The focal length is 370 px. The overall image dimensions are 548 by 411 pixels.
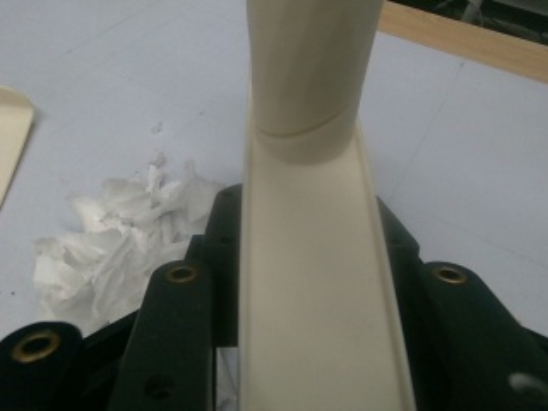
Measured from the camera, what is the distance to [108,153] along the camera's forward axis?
20.0 cm

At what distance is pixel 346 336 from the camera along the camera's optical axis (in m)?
0.067

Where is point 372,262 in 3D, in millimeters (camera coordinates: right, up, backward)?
(20, -12, -78)

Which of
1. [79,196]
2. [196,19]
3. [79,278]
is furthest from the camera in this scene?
[196,19]

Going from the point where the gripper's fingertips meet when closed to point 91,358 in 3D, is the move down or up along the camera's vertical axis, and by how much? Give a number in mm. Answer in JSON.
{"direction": "down", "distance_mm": 20}

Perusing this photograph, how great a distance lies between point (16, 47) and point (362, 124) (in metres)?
0.248

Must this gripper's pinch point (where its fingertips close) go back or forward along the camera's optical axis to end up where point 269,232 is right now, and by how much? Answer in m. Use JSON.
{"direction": "back", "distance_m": 0.029}

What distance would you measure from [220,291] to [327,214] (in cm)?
3.0

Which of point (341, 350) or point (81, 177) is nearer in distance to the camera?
point (341, 350)

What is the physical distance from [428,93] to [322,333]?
0.221 meters

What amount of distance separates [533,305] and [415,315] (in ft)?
0.399

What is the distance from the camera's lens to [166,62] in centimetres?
25.3

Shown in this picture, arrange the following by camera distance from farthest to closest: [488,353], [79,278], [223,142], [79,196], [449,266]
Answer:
[223,142] > [79,196] > [79,278] > [449,266] > [488,353]

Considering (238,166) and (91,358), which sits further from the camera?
(238,166)

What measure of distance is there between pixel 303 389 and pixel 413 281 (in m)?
0.031

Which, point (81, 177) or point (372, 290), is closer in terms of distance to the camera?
point (372, 290)

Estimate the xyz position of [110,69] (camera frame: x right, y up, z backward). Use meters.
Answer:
(-0.110, 0.092, -0.246)

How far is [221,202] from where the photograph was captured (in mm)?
98

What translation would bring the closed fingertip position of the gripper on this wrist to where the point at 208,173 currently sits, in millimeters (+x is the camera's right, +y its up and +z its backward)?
(-40, 23, -82)

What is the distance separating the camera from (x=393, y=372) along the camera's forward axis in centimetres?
6.2

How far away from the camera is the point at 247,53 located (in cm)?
26.4

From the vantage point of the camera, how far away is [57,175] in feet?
0.618

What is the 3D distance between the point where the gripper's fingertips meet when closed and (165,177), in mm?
102

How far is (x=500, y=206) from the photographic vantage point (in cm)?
19.0

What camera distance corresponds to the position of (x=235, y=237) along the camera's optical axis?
0.086 m

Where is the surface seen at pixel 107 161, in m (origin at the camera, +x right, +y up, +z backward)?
(-0.089, 0.023, -0.196)

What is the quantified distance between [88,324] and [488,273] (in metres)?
0.166
